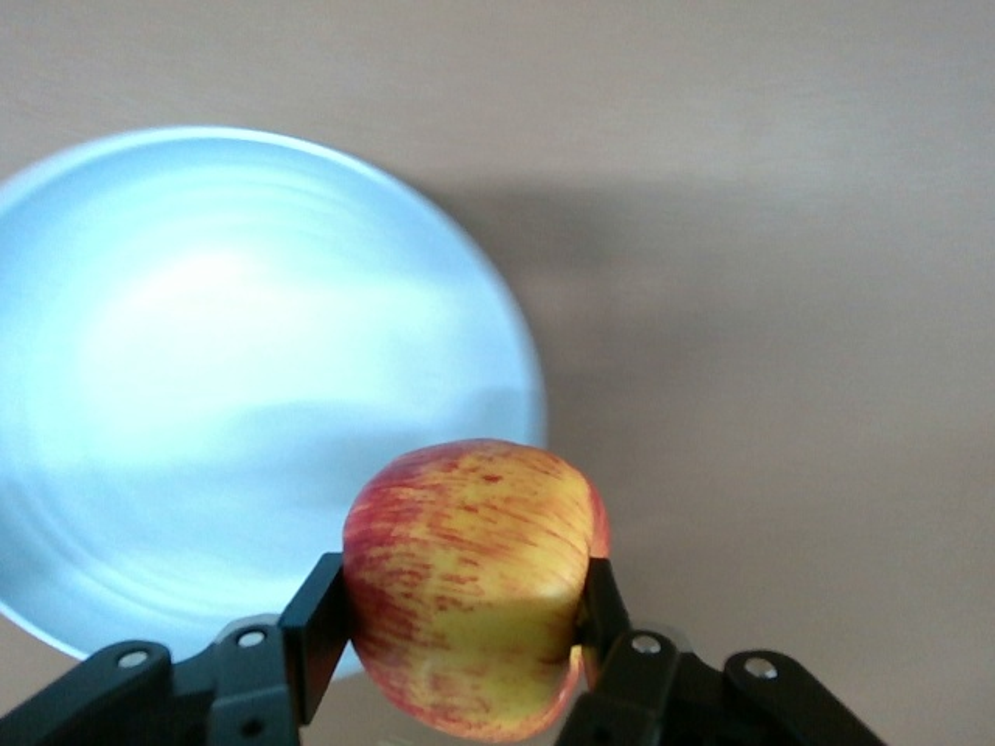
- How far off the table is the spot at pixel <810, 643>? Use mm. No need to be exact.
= 0
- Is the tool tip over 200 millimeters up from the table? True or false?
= false
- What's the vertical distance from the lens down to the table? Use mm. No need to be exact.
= 227
